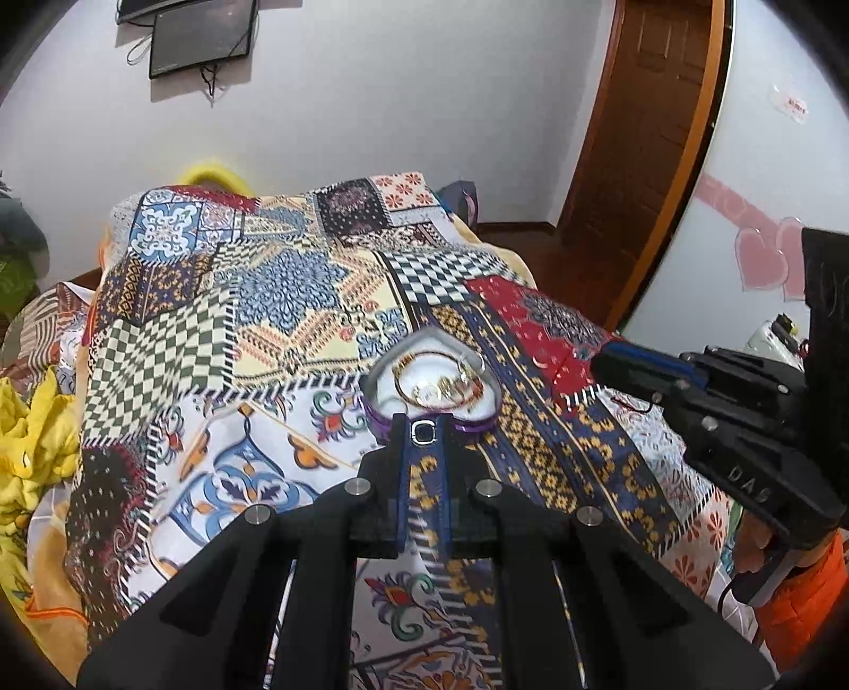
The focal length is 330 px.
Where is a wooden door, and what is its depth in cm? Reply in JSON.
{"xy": [648, 122], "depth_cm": 116.8}
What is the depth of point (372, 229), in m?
0.637
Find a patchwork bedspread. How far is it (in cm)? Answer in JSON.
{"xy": [297, 298], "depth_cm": 30.3}
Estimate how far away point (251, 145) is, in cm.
98.8
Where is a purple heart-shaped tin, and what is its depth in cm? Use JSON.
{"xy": [435, 390], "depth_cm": 24.2}
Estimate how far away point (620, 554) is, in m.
0.052
